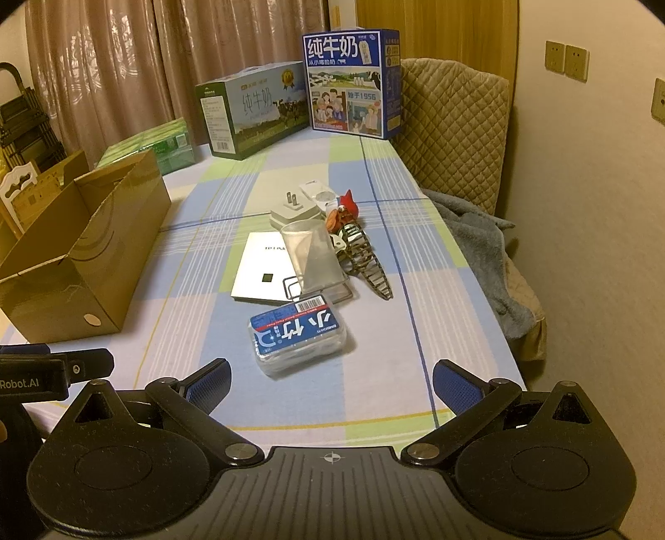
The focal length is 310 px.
Taking depth into account, what's the distance between the grey towel seen at (478, 249) and the blue label seen at (299, 335) (inches)? Leave out the unit.
25.5

Based on this photo, what's the distance between pixel (104, 271) and the quilted chair seen at (453, 125) (inches)? Leave out the unit.
34.4

Taking depth into account, what's the distance between pixel (138, 404) and the red figurine seen at (348, 204) (inches)? Leave out the unit.
14.8

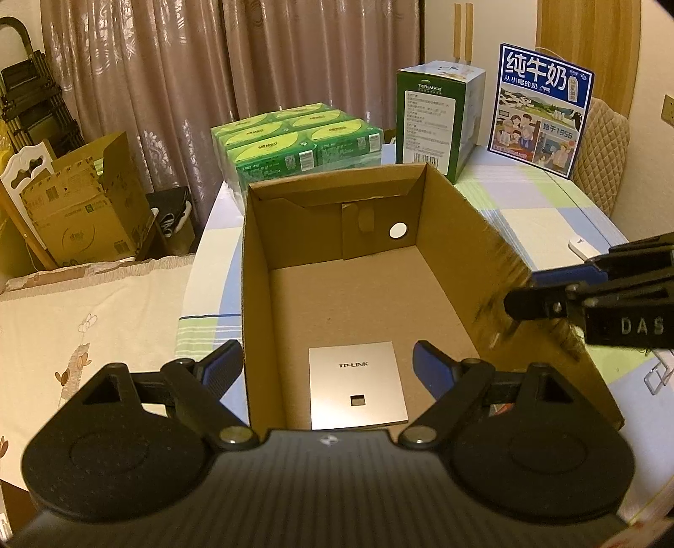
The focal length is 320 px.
Taking depth into account, what's the distance between the blue milk carton seen at (544, 106) and the silver square TP-LINK panel seen at (357, 385) (inches)? Leave out the unit.
27.1

Based on this photo, what's the distance between the open brown cardboard box seen at (459, 236) and pixel (355, 408) (inches)? Leave out the unit.
7.8

Taking depth into account, what's the distance between pixel (261, 90) and pixel (267, 99) (inches)? Leave out the unit.
2.0

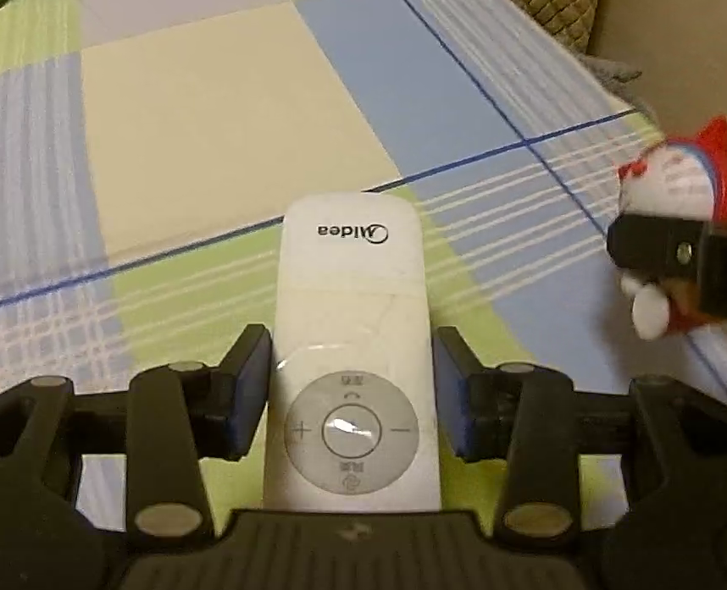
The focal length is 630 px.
Taking depth into account, what's the distance between the white remote seen at (351, 326) and the checked bedsheet seen at (169, 123) (inches)? Leave out the unit.
8.2

Based on this photo, what's the distance between pixel (405, 151) and pixel (321, 464) (inches)? Leave out the unit.
8.3

Taking depth into account, what's the distance between pixel (602, 519) and pixel (414, 188) (inches)? Leave out the unit.
6.9

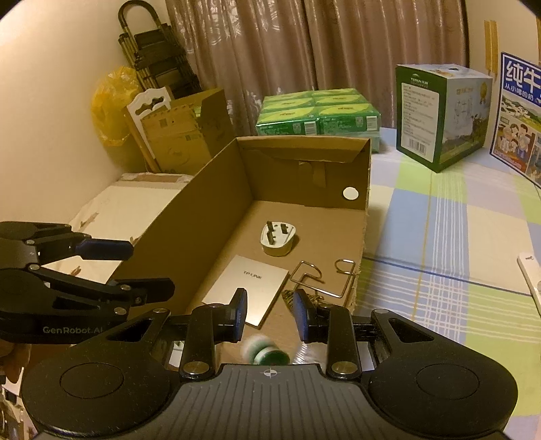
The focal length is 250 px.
Taking depth into account, what's the distance between pixel (305, 204) and the silver TP-LINK panel seen at (252, 279) (inches)? Leave out the unit.
6.6

Based on this photo, what's the distance between the white plug adapter seen at (277, 238) and pixel (285, 27) (inches)? Leave out the unit.
56.2

Taking depth into account, what's the distance between pixel (276, 236) and pixel (455, 309) (inches)? Leave out the unit.
10.4

